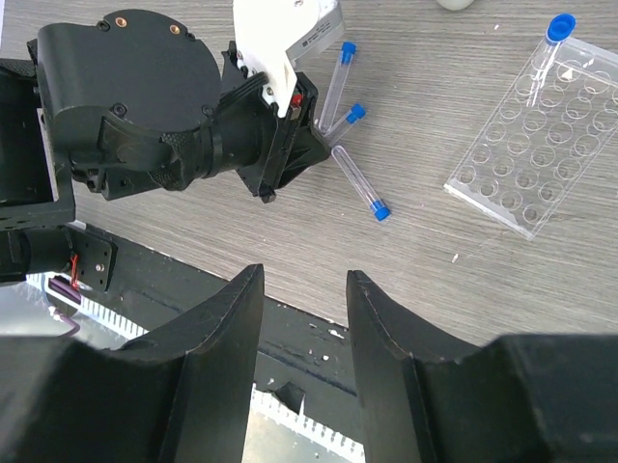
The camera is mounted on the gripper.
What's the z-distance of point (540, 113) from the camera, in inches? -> Roughly 11.6 in from the viewpoint.
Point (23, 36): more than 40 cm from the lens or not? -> Yes
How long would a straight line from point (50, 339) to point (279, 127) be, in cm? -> That's roughly 22.7 cm.
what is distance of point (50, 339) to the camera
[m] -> Roughly 0.034 m from the viewpoint.
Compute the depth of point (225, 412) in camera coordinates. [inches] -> That's 3.3 in.
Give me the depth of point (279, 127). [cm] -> 24.8 cm or so.
